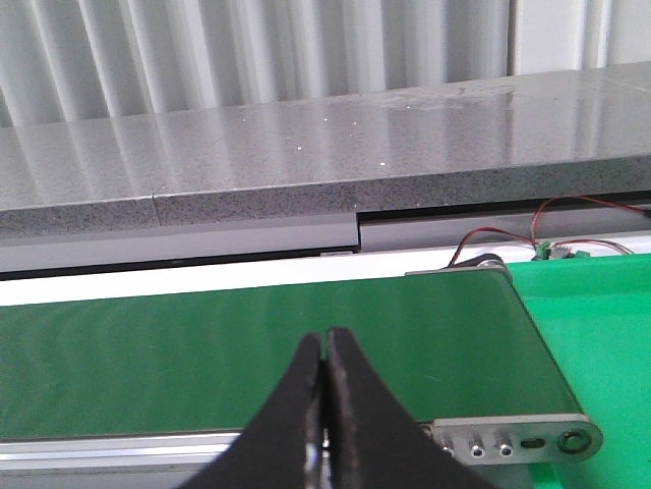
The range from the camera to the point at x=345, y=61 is 1.015 meters.
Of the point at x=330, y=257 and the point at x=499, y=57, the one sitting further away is the point at x=499, y=57.
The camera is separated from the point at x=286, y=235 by 0.599 meters.
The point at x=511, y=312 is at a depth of 0.336 meters.
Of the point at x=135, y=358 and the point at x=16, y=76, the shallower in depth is the point at x=135, y=358.
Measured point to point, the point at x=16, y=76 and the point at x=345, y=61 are 0.687 meters apart.
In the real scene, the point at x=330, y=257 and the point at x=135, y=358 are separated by 0.293 meters, point to point.
